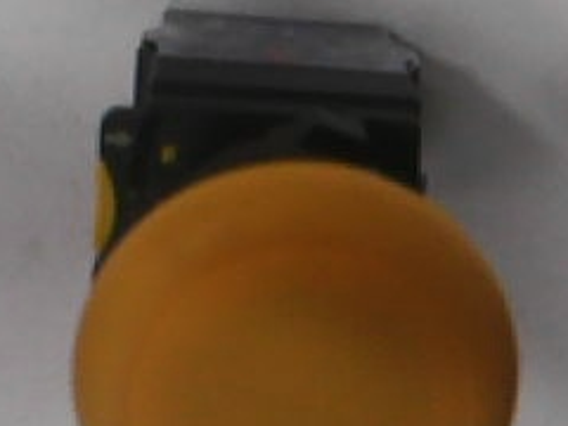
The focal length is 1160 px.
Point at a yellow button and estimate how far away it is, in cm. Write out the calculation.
Pixel: (299, 356)
Endpoints: (76, 371), (517, 371)
Size in the image = 517 - 76 = 441 px
Real size ≈ 3.8 cm
Distance from the camera = focal length × real size / size in the image = 1160 × 3.8 / 441 = 10.0 cm
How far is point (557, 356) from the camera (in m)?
0.184
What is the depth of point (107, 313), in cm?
9.9
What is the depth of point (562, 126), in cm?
17.4
